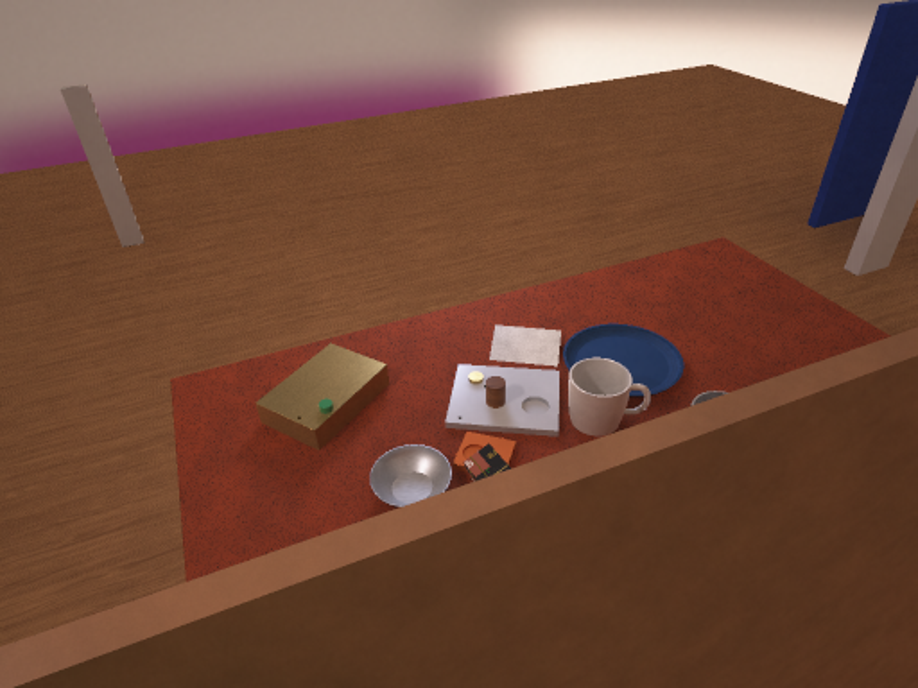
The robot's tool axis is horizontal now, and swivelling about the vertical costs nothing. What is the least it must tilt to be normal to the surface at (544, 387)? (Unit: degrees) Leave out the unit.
89
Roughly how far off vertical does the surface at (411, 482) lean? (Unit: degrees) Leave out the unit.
90
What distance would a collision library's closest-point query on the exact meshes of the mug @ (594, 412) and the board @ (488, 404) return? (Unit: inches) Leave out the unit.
0.6
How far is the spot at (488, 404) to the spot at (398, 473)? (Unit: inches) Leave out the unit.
7.5
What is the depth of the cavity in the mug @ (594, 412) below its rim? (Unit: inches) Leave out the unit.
3.4
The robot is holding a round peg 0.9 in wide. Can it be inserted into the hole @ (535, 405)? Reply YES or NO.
YES
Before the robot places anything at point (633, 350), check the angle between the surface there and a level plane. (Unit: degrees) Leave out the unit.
0
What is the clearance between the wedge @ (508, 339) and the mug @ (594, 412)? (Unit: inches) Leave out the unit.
4.0
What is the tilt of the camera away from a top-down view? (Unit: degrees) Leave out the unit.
53
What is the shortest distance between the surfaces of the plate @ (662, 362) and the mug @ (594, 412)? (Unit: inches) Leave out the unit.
0.4
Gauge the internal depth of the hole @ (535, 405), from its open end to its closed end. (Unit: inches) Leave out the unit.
0.3
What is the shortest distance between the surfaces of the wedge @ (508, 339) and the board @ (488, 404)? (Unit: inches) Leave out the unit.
1.0
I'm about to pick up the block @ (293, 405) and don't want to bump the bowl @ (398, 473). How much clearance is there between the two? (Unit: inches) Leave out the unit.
4.3
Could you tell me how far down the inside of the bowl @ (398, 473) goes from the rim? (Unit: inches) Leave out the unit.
1.1
